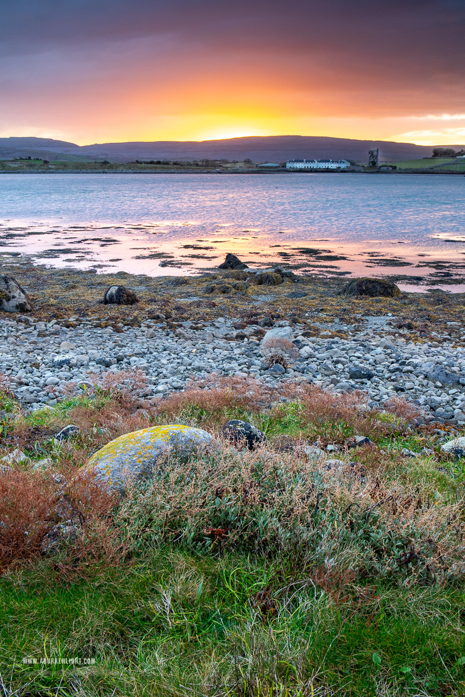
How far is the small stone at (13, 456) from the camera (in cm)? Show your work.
Opposite edges: (1, 461), (28, 457)
Physical size ≈ 28.4 cm
Size in pixels = √((28 - 1)² + (461 - 457)²) = 27 px
Focal length ≈ 430 px
Distance = focal length × physical size / size in pixels = 430 × 28.4 / 27 = 452.3 cm
